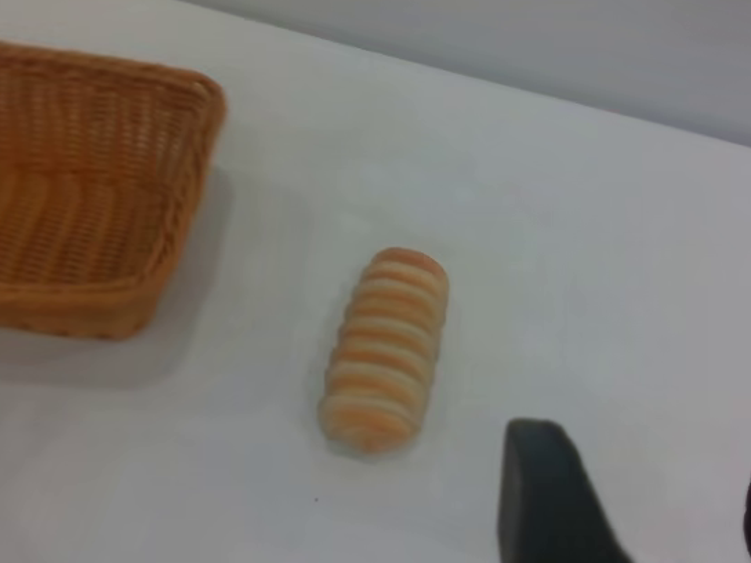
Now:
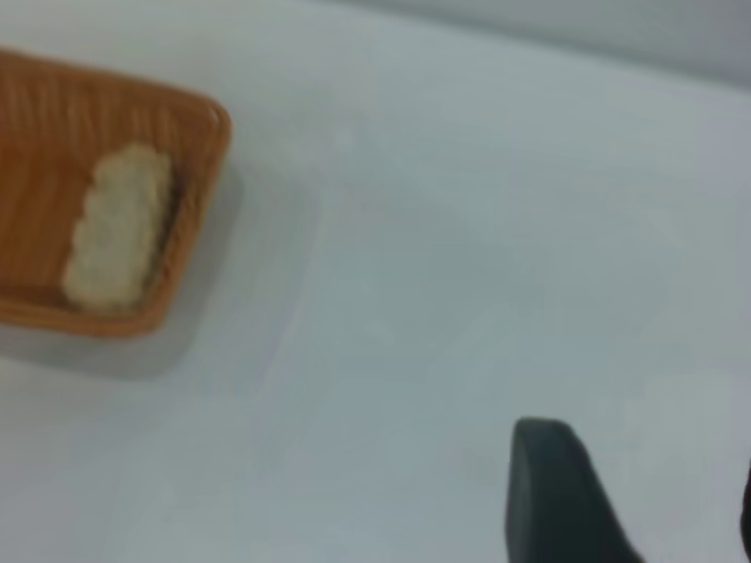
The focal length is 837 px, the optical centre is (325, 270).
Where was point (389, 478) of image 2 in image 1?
[421, 539]
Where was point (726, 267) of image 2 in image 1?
out of view
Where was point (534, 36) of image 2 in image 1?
[585, 92]
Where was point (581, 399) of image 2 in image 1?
[655, 465]
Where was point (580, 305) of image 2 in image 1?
[648, 360]
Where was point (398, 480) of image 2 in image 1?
[431, 543]
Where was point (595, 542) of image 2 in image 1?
on the gripper
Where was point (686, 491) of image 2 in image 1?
out of view
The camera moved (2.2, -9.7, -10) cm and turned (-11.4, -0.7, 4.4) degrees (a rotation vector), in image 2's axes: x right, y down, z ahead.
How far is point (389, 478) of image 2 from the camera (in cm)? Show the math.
Same point in image 1: (421, 539)
Lens distortion: small
Without the rotation = (421, 539) rotated by (11.4, 0.7, -4.4) degrees = (441, 356)
Disparity in y = 356 - 478 = -122 px
Pixels from centre = 356 - 270 = 86 px
Depth = (focal length * move down - pixels from centre * move ahead) / disparity = (837 * (-9.7) - 86 * (-10)) / (-122) = (-8118.9 - (-860)) / (-122) = -7258.9 / (-122) = 59.5 cm
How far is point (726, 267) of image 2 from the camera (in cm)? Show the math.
Same point in image 1: out of view, so can't triangulate
Estimated depth ~ 68.5 cm
